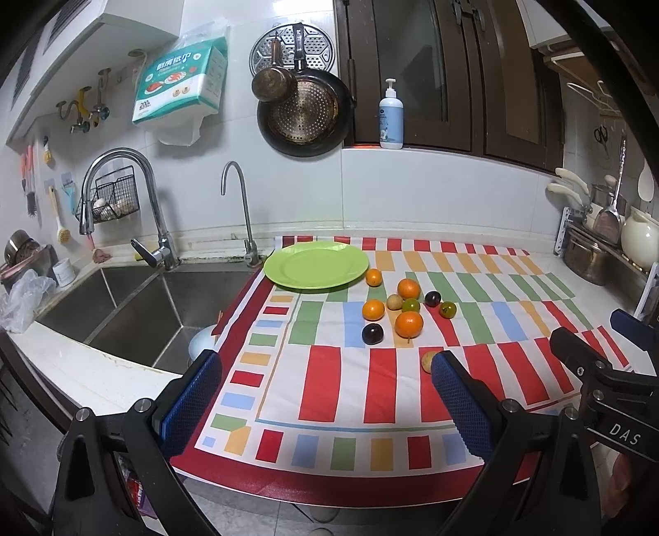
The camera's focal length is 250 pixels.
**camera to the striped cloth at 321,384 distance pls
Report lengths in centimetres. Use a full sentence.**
The striped cloth at 321,384 appears at a camera distance of 28.2 centimetres.

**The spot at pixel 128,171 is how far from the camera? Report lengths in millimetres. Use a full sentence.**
The spot at pixel 128,171 appears at a camera distance of 584 millimetres.

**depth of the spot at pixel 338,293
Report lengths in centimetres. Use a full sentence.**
From where the picture was taken, the spot at pixel 338,293 is about 45.3 centimetres away.

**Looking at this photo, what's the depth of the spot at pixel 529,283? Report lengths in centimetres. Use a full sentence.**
In camera coordinates, the spot at pixel 529,283 has a depth of 44.2 centimetres.

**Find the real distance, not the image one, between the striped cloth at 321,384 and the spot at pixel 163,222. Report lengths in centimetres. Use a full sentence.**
A string stretched from the striped cloth at 321,384 to the spot at pixel 163,222 would measure 60.5 centimetres.

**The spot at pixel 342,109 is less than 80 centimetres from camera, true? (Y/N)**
Y.

